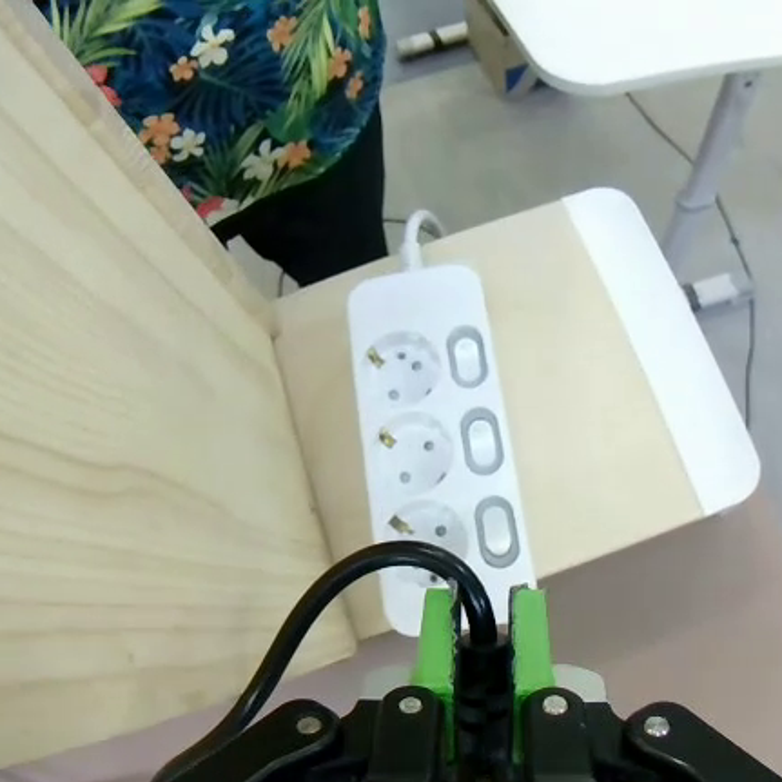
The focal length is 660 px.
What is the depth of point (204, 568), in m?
0.183
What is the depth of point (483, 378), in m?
0.309
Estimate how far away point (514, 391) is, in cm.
34.8
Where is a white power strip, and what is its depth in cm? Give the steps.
Position in the image: (429, 418)
Edge pixels: (364, 461), (509, 437)
Apparent size = sqrt((509 - 364)^2 + (461 - 437)^2) = 147 px
Physical size ≈ 7.0 cm
Depth = focal length * physical size / apparent size = 660 * 7.0 / 147 = 31.4 cm
